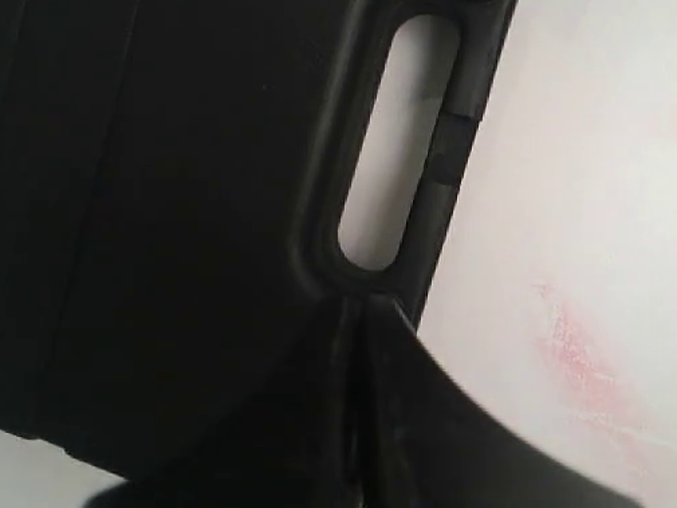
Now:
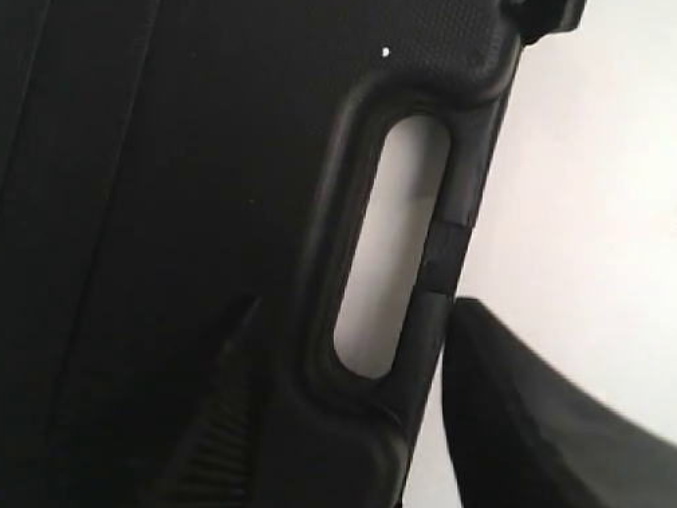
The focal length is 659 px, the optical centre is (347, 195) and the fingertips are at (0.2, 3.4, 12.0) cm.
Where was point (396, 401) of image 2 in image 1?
[400, 285]
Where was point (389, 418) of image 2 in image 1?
[394, 300]
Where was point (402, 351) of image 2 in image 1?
[409, 238]
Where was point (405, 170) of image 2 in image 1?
[411, 71]
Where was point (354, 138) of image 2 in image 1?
[366, 27]
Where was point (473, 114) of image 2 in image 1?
[485, 6]
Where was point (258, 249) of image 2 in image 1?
[269, 135]
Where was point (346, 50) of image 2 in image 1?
out of view
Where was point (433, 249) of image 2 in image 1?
[440, 141]
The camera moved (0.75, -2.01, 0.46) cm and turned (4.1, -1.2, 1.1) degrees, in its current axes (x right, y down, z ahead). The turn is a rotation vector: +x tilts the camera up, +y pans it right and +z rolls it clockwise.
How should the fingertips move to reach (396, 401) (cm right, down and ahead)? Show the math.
Same point in image 1: (400, 285)
Lens distortion: small
With the camera's turn undone = (400, 285) rotated by (-4.1, 1.2, -1.1) degrees = (417, 333)
Parallax in y = 333 − 401 = -68 px
Pixels from centre = 333 − 195 = 138 px
Depth = (focal length × move down − pixels from centre × move ahead) ÷ parallax = (659 × (-2.01) − 138 × 0.46) ÷ (-68) = (-1324.59 − 63.48) ÷ (-68) = -1388.07 ÷ (-68) = 20.4 cm
Right of the camera = (x − centre x) × depth ÷ focal length = (396 − 347) × 20.4 ÷ 659 = 1.5 cm
Down from the camera = (y − centre y) × depth ÷ focal length = (401 − 195) × 20.4 ÷ 659 = 6.4 cm
Offset = (right, down, depth) − fingertips = (1.5, 6.4, 20.4) − (0.2, 3.4, 12.0) = (1.3, 3.0, 8.4) cm
Would closing now pinch that exact spot? no
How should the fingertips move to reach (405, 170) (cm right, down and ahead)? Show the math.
Same point in image 1: (411, 71)
Lens distortion: small
With the camera's turn undone = (411, 71) rotated by (-4.1, 1.2, -1.1) degrees = (422, 118)
Parallax in y = 118 − 170 = -52 px
Pixels from centre = 118 − 195 = -77 px
Depth = (focal length × move down − pixels from centre × move ahead) ÷ parallax = (659 × (-2.01) − (-77) × 0.46) ÷ (-52) = (-1324.59 − (-35.42)) ÷ (-52) = -1289.17 ÷ (-52) = 24.8 cm
Right of the camera = (x − centre x) × depth ÷ focal length = (405 − 347) × 24.8 ÷ 659 = 2.2 cm
Down from the camera = (y − centre y) × depth ÷ focal length = (170 − 195) × 24.8 ÷ 659 = -0.9 cm
Offset = (right, down, depth) − fingertips = (2.2, -0.9, 24.8) − (0.2, 3.4, 12.0) = (2.0, -4.3, 12.8) cm
Would closing now pinch that exact spot? no
